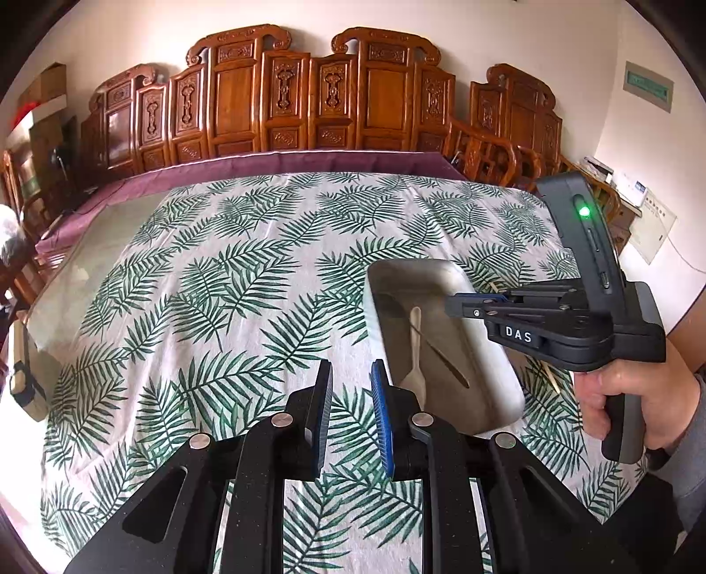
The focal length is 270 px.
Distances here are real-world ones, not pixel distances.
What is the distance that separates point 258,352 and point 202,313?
0.328 ft

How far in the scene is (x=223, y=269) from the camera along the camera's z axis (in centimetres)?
35.3

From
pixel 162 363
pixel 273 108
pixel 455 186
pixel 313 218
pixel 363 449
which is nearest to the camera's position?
pixel 363 449

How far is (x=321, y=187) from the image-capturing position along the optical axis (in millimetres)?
547

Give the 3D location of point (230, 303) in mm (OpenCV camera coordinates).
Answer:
(-153, 4, 316)

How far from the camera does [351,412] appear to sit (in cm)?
24.0

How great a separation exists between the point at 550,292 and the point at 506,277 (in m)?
0.240

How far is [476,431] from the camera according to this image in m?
0.229

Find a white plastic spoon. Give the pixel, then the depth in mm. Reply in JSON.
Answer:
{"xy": [415, 353], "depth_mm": 279}

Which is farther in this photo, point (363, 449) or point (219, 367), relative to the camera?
point (219, 367)

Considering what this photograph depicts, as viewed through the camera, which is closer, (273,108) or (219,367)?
(219,367)

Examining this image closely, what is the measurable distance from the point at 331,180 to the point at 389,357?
453mm

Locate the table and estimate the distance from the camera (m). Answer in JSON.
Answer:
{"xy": [220, 273], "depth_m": 0.346}

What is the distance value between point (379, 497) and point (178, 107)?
1545mm

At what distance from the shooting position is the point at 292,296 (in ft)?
1.088

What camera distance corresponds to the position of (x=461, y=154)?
3.349ft

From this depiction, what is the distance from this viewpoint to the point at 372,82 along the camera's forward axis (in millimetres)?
941

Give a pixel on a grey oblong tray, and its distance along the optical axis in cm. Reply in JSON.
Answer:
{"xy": [499, 389], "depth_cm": 23.5}

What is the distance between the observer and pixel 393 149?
1.139m

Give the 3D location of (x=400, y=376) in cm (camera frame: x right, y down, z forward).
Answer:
(5.0, 7.7, 26.7)
